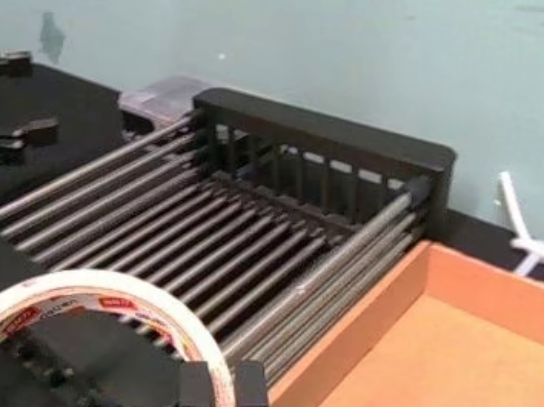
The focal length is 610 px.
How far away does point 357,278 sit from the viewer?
34.6 cm

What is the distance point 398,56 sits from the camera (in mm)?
480

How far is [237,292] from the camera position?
0.400 metres

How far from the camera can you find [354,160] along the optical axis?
16.31 inches

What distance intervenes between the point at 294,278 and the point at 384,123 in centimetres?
16.8

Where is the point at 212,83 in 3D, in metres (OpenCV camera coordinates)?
(-0.061, -0.123, 0.618)

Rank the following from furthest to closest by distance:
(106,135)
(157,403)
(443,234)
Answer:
(106,135) → (443,234) → (157,403)

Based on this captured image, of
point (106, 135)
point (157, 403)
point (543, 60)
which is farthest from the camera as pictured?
point (106, 135)

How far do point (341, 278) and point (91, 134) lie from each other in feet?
1.353

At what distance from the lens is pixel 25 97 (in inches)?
29.83

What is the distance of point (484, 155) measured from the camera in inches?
18.59

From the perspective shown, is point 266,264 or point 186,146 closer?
point 266,264

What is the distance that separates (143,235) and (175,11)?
288mm

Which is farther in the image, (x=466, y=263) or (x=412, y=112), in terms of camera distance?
(x=412, y=112)

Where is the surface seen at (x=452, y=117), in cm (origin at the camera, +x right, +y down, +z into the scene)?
(13.5, -6.5, 47.4)

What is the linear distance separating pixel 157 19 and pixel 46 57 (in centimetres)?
29.1

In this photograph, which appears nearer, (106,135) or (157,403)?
(157,403)

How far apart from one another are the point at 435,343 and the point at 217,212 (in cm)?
19.5

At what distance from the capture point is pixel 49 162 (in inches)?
23.42

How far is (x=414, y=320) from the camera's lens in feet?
1.273

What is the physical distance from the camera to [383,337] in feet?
1.231

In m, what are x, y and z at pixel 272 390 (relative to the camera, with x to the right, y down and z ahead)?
(0.000, 0.089, 0.292)

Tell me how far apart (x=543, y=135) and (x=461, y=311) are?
0.139 metres
